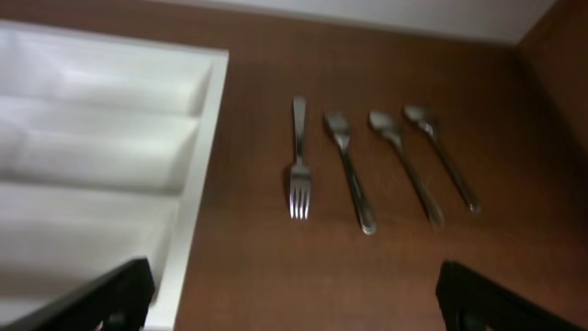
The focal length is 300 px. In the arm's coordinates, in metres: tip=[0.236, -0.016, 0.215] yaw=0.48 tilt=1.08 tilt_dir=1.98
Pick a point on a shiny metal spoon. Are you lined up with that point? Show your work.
Shiny metal spoon: at (382, 122)
Going straight down, the gripper lands: below the image
Offset right in the image ≈ 0.164 m
Offset up in the image ≈ 0.293 m
Image right, in the arm's axes = (cos(yaw), sin(yaw)) = (cos(0.48), sin(0.48)) = (0.887, 0.462)
Image up, in the arm's axes = (-sin(yaw), cos(yaw)) = (-0.462, 0.887)
Move = offset right · image right + offset up · image up = 0.164 · (0.887, 0.462) + 0.293 · (-0.462, 0.887) = (0.010, 0.336) m
New position = tip + move = (0.236, -0.016) + (0.010, 0.336) = (0.246, 0.320) m
Distance to move = √(0.010² + 0.336²) = 0.336 m
Lined up (within 0.02 m)? 0.336 ≥ 0.02, so no
